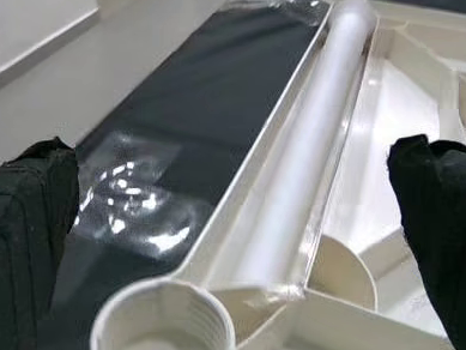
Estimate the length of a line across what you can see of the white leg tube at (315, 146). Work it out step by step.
Real span: about 2.6 cm
Opposite edges: (288, 137), (330, 151)
Span in the image = sqrt((330 - 288)^2 + (151 - 137)^2) = 44 px
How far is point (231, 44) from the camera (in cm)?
51.4
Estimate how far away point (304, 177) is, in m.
0.269
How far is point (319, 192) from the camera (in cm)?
26.4
